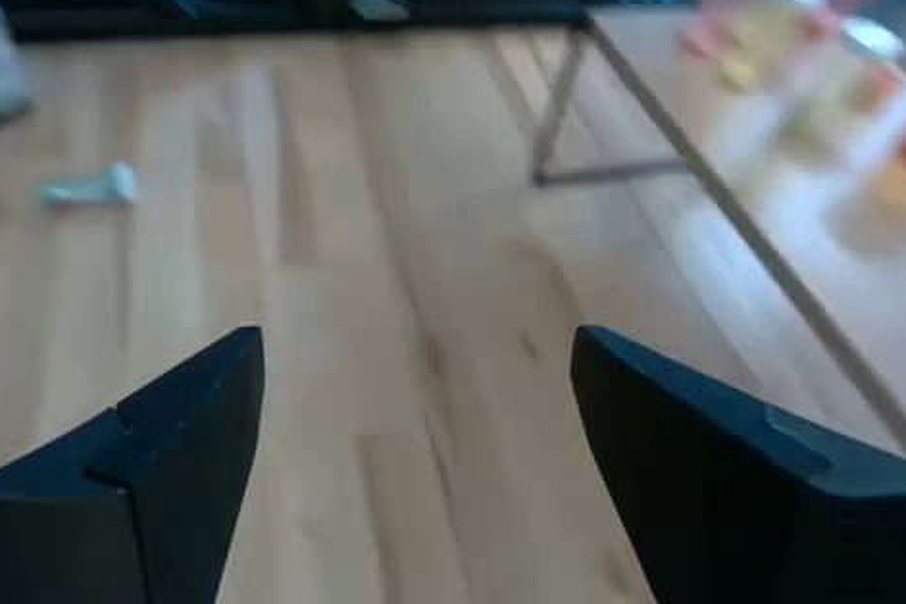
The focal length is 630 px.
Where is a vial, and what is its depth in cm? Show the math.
Pixel: (93, 191)
Edge pixels: (42, 190), (136, 182)
Size in pixels = √((136 − 42)² + (190 − 182)²) = 94 px
Physical size ≈ 6.9 cm
Depth = focal length × physical size / size in pixels = 630 × 6.9 / 94 = 46.2 cm
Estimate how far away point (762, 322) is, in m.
0.450
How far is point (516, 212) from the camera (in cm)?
49.4
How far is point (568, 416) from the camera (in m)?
0.390
